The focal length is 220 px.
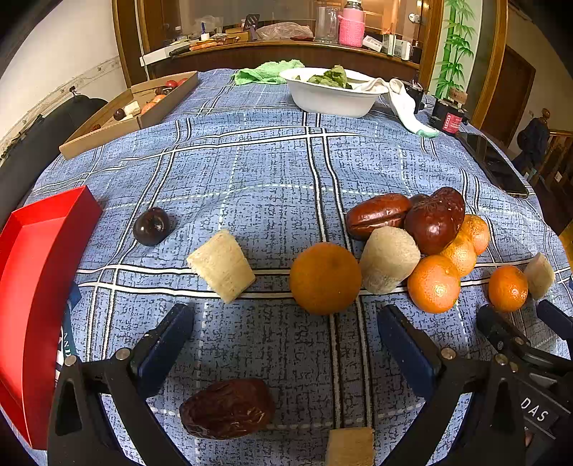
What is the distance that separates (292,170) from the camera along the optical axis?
182mm

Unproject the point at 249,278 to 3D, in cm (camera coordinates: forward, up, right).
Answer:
(10.7, -1.8, -1.8)

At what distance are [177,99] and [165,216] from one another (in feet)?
1.052

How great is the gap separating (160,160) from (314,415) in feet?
0.837

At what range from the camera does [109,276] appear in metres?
0.118

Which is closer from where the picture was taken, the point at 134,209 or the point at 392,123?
the point at 134,209

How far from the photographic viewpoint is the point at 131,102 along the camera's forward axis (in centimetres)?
37.4

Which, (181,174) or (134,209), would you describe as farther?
(181,174)

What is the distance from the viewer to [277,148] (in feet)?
0.658

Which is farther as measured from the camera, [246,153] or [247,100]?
[247,100]

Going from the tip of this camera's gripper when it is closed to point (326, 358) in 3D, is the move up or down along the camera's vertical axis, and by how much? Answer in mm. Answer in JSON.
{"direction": "down", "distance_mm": 24}

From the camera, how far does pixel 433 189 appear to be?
0.177 meters

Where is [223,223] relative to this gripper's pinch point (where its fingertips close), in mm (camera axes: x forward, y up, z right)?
(16, 47, -42)

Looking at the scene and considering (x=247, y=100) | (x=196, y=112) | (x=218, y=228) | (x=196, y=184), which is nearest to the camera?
(x=218, y=228)

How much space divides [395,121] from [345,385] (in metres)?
0.330

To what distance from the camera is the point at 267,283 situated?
0.124 metres

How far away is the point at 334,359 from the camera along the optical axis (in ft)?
0.321

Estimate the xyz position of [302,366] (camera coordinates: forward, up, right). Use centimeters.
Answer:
(9.6, -6.2, 0.8)

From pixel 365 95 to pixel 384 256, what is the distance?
0.214 m

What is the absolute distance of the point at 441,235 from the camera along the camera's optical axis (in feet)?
0.321

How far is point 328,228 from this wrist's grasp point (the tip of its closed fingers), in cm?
5.4

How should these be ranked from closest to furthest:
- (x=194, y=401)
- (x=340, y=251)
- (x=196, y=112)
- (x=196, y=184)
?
(x=194, y=401) < (x=340, y=251) < (x=196, y=184) < (x=196, y=112)

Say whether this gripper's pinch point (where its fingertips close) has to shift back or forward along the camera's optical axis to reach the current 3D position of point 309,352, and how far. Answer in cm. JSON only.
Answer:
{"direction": "back", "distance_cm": 3.0}

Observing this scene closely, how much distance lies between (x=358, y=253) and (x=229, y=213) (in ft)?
0.297

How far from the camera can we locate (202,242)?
139 mm

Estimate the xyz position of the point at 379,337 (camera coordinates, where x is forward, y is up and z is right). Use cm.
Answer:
(10.3, -5.2, 5.0)

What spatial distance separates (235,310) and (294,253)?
0.160ft
